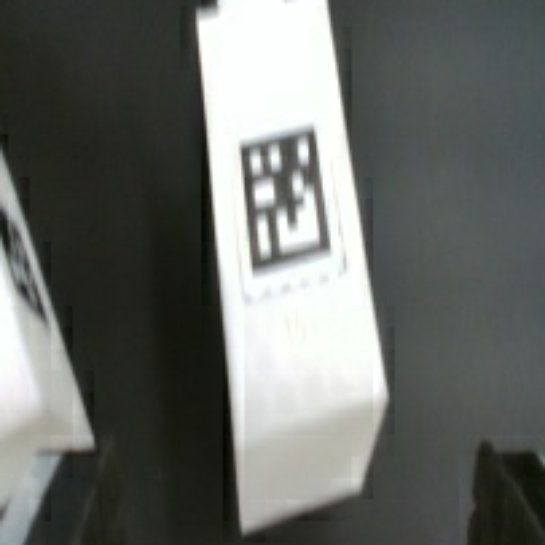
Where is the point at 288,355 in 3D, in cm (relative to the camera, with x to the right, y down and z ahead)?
(0.4, 1.1, 9.8)

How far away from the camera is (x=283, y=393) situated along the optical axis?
96 millimetres

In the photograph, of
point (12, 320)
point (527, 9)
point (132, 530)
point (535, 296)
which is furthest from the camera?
point (527, 9)

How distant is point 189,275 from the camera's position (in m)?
0.138

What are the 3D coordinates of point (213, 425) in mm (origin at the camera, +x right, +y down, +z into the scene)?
(-18, 26, 129)

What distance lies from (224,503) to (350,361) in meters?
0.050

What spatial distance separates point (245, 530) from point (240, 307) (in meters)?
0.045

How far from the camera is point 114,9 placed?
0.508 ft

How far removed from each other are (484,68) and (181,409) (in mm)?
131

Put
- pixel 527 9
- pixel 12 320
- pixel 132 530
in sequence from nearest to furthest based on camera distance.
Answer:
pixel 12 320, pixel 132 530, pixel 527 9

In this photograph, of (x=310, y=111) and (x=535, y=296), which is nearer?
(x=310, y=111)

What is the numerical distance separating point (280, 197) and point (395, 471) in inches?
2.46

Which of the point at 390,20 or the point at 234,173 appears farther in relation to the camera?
the point at 390,20

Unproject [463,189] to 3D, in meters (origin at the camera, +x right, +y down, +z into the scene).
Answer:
(0.067, -0.017, 0.151)

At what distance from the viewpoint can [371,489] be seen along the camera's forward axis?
12.9 cm

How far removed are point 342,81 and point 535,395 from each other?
3.43 inches

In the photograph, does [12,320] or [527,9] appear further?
[527,9]

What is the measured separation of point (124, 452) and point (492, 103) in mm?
145

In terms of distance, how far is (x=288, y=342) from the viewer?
9.8 cm

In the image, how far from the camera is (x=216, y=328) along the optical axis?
13.5 centimetres

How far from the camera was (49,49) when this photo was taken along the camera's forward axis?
150 millimetres

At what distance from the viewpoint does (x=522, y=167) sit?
0.154 m

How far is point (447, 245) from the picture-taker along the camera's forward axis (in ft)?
0.480
